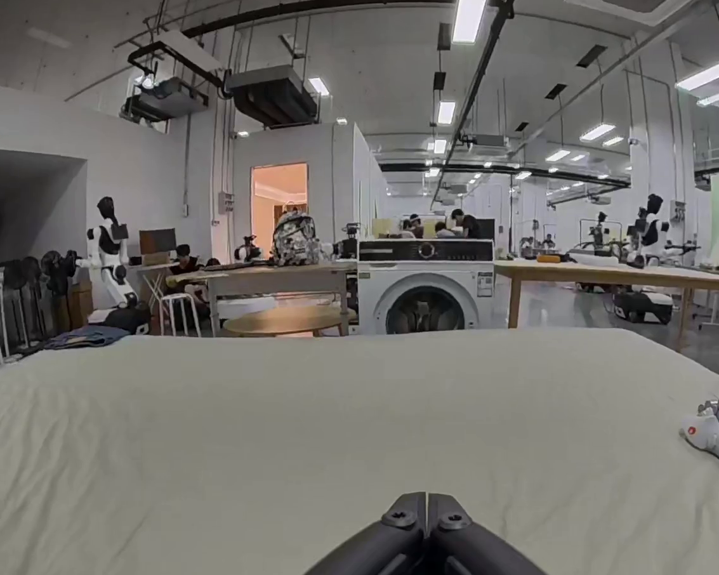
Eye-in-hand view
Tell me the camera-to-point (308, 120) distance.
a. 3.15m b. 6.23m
b.
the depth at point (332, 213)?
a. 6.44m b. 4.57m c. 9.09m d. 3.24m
a.
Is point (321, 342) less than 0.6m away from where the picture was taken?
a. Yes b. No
b.
